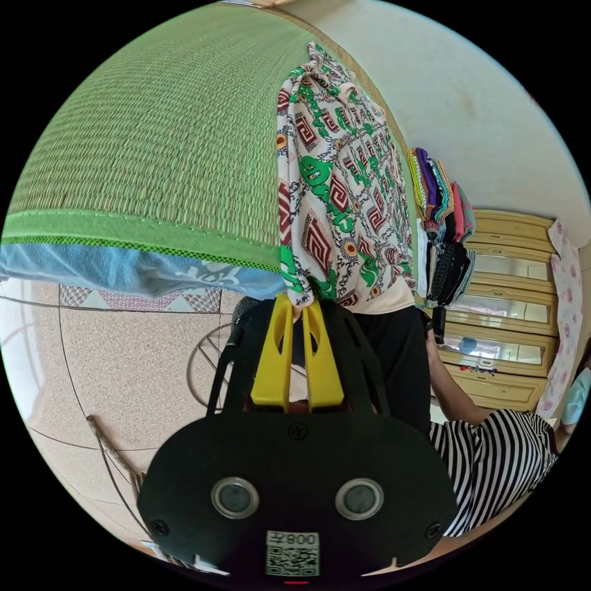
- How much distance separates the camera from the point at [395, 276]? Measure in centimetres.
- 27.4 centimetres
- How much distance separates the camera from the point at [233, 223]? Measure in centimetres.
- 10.4 centimetres
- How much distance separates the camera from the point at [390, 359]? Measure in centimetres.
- 24.7 centimetres
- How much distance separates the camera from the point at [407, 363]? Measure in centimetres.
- 24.2 centimetres
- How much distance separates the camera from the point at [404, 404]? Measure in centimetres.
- 21.7 centimetres
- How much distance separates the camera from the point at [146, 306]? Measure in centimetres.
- 46.0 centimetres
